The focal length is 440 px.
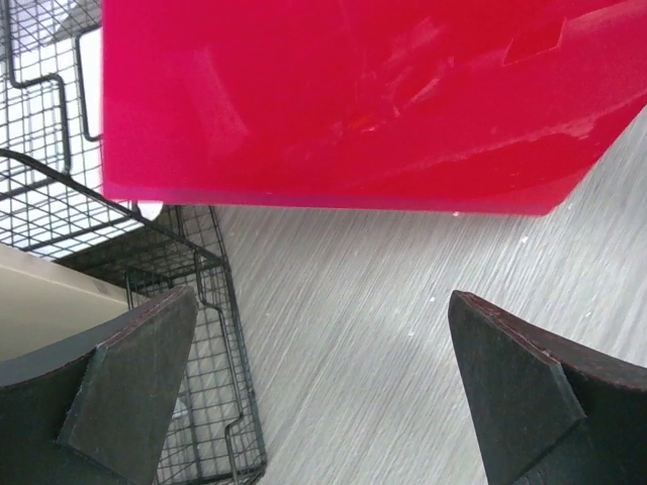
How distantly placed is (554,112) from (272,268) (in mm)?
264

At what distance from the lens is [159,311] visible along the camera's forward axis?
11.9cm

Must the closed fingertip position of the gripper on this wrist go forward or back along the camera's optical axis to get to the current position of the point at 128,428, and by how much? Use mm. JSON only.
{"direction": "back", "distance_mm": 49}

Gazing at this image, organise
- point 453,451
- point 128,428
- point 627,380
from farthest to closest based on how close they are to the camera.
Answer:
point 453,451 > point 128,428 > point 627,380

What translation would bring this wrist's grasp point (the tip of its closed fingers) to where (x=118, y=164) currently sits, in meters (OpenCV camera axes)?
(-0.091, -0.054, 0.048)

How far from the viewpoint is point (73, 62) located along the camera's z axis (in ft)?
1.036

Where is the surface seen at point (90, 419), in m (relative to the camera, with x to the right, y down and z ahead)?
(-0.045, 0.034, 0.084)

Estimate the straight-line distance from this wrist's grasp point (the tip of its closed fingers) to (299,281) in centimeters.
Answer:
25.2

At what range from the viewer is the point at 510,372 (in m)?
0.100

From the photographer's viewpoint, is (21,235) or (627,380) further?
(21,235)

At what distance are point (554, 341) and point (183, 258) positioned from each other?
1.235 ft

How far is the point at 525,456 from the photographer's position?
0.302ft

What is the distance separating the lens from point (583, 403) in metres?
0.071

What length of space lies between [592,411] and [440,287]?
1.029 ft

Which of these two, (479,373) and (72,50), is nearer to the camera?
(479,373)

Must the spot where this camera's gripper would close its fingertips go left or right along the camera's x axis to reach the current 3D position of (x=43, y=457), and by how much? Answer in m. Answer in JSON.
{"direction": "left", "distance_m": 0.044}

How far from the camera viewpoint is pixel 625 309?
34.8cm

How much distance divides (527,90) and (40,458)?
8.99 inches

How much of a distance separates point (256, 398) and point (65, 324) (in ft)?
0.535

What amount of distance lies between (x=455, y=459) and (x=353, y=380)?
101mm

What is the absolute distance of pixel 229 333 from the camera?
39.7 cm

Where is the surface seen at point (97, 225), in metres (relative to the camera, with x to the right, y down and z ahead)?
(-0.144, -0.011, 0.279)

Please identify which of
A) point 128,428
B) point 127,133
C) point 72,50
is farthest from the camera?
point 72,50

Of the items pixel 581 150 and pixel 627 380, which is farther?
pixel 581 150

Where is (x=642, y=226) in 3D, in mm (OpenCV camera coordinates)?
(268, -13, 361)

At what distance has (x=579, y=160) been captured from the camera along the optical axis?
0.859 ft

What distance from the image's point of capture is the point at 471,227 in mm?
385
